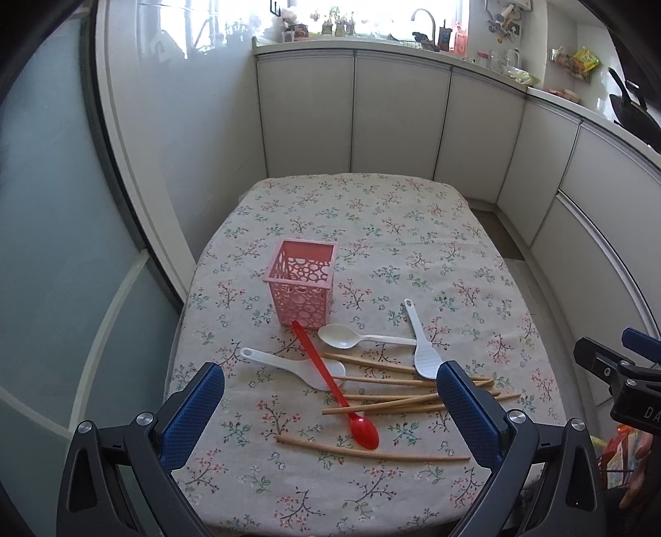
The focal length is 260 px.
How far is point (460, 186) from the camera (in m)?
1.090
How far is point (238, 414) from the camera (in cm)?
27.2
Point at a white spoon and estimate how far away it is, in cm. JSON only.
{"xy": [304, 368], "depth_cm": 31.4}
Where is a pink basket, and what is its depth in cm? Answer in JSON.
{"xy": [297, 265], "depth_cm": 35.9}
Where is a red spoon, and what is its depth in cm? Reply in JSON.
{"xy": [363, 431], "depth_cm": 25.8}
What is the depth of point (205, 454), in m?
0.232
